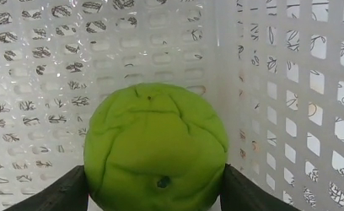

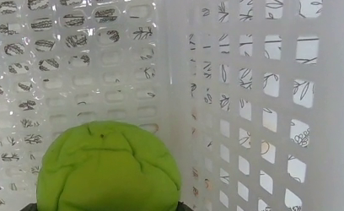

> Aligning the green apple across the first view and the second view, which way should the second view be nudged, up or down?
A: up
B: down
A: up
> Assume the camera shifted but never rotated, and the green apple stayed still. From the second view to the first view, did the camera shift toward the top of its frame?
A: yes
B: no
B: no
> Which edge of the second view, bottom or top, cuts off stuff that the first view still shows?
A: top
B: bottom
B: bottom
